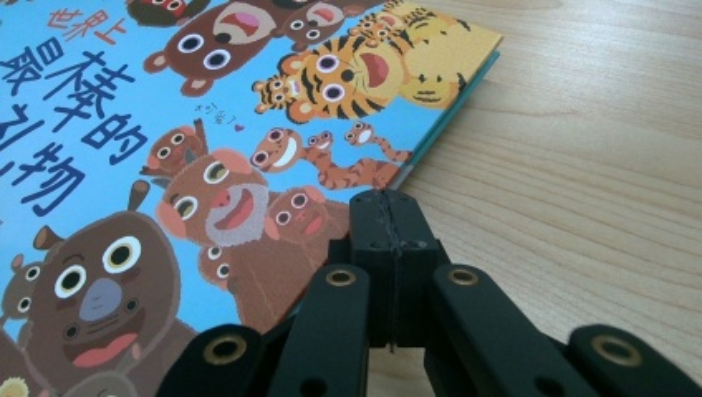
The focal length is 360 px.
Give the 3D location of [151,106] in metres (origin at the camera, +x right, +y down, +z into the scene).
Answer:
(-0.074, -0.035, 0.134)

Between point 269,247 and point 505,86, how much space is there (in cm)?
11.2

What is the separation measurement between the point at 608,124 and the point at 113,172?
17.6 centimetres

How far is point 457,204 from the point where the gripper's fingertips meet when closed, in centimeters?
3.1

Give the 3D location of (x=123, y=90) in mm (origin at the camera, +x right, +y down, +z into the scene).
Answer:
(-89, -43, 141)

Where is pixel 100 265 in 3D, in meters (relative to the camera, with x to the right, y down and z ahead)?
(-0.073, 0.019, 0.105)

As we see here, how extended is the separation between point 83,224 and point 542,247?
145 mm

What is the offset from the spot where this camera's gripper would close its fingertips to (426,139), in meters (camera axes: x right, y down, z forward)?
(0.016, -0.027, 0.003)

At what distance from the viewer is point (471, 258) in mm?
114

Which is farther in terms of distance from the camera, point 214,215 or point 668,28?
point 668,28

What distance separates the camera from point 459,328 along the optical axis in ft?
0.185

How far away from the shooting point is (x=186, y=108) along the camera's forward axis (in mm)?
131

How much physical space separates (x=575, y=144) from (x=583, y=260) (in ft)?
0.144

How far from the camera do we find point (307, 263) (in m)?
0.098

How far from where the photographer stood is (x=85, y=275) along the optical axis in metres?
0.104

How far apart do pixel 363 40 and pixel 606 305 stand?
0.119 m

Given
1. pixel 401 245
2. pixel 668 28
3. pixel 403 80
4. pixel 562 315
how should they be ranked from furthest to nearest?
pixel 668 28 → pixel 403 80 → pixel 562 315 → pixel 401 245

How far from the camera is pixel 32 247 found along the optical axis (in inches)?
4.37

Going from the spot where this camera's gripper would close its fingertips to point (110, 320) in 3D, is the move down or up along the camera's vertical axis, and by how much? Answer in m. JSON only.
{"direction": "down", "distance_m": 0.025}

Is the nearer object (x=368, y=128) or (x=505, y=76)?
(x=368, y=128)

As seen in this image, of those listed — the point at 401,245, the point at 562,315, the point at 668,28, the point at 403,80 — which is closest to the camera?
the point at 401,245

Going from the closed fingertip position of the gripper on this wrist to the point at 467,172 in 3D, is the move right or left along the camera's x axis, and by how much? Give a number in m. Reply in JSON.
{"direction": "right", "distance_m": 0.033}

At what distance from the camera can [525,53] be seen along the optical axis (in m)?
0.151

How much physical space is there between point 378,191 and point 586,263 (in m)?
0.068

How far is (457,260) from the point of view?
114 mm

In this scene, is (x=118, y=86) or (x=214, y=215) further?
(x=118, y=86)

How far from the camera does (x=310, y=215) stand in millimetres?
105
